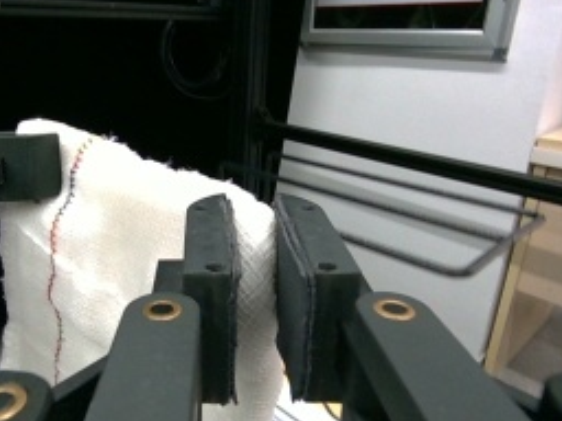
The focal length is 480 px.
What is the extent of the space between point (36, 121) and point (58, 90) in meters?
1.148

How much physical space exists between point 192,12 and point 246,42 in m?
0.175

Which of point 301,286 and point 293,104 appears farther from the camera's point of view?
point 293,104

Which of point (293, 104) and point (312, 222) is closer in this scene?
point (312, 222)

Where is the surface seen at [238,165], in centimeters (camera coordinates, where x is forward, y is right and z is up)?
(147.0, -13.5, 13.9)

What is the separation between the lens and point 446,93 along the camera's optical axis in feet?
4.414

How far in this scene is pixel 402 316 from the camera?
6.5 cm

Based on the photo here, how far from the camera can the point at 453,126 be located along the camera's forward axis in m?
1.355

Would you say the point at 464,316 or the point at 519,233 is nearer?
the point at 519,233

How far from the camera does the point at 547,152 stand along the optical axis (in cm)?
122.3

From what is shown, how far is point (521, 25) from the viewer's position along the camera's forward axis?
1.203 metres

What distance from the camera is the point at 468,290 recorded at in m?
1.441

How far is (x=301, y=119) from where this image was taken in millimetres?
1667

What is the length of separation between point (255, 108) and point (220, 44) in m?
0.225

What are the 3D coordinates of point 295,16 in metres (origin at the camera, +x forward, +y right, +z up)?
(1.326, 0.036, 0.536)

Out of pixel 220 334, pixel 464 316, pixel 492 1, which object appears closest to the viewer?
pixel 220 334

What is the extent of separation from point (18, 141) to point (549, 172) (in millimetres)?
1313

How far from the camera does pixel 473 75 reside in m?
1.295

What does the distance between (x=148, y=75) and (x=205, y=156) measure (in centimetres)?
35.7

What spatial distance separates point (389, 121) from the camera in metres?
1.465

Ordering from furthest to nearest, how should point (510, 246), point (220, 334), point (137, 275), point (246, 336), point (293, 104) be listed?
point (293, 104) > point (510, 246) > point (137, 275) > point (246, 336) > point (220, 334)

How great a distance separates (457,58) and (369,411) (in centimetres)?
138.0

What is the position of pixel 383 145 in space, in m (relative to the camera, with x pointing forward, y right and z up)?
(1.180, 0.237, 0.154)
